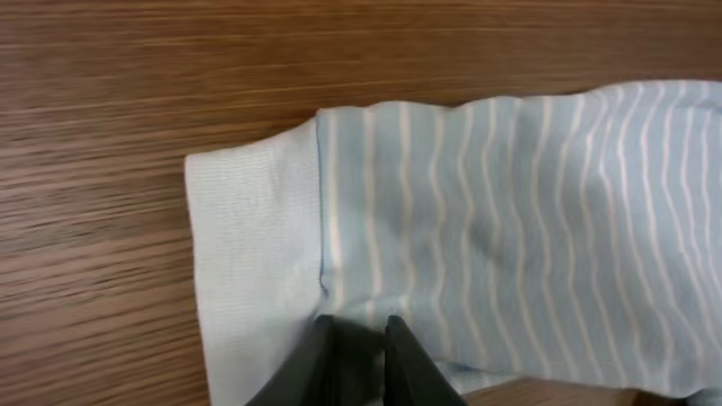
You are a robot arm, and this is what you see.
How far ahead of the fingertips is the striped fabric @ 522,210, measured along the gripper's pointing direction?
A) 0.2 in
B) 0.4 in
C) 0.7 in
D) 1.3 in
D
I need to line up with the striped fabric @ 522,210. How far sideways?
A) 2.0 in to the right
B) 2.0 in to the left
A
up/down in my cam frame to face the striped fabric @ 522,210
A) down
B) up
B
